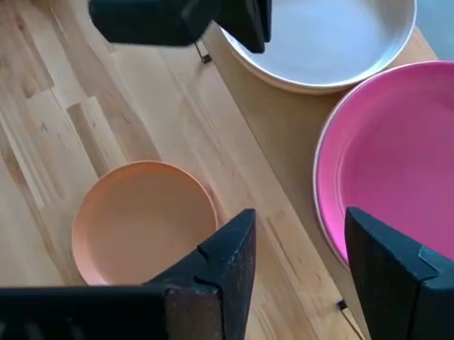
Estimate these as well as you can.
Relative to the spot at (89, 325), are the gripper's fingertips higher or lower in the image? The gripper's fingertips are higher in the image.
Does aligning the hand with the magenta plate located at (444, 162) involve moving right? Yes
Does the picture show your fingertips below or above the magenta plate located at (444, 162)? The fingertips appear below the magenta plate located at (444, 162) in the picture.
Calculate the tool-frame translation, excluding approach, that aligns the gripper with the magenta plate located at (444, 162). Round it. It's 14 cm right and 3 cm down.
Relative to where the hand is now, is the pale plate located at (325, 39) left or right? Right, I think.
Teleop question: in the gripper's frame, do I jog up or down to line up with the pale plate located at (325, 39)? It's up in the gripper's frame.
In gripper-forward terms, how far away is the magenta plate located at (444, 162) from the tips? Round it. 15 cm more.
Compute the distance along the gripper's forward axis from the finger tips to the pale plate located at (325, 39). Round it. That'd be 23 cm.
